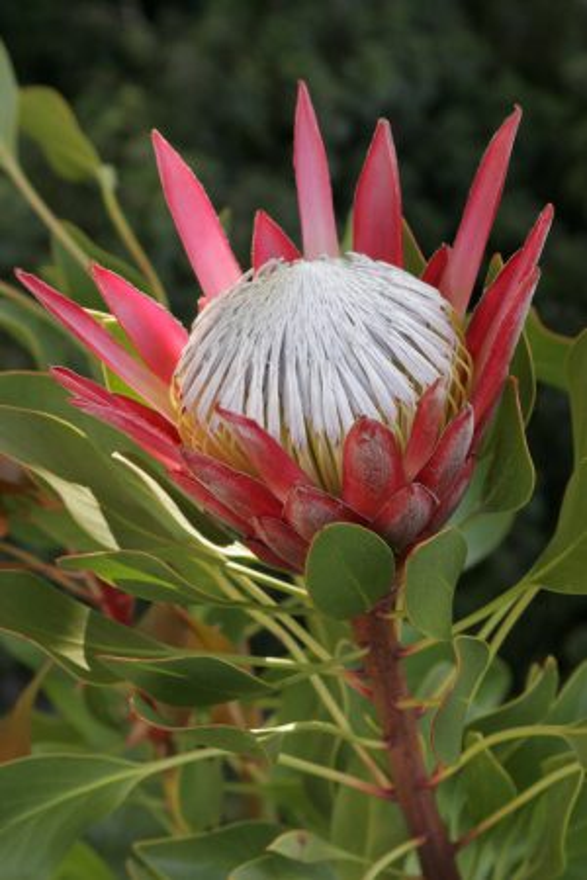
| depth at the sunlit leaf at (509, 458) | 80.5 cm |
| depth at the king protea bloom | 75.9 cm |
| depth at the green leaf at (188, 677) | 80.2 cm |
| depth at the white feathery cone | 75.9 cm |
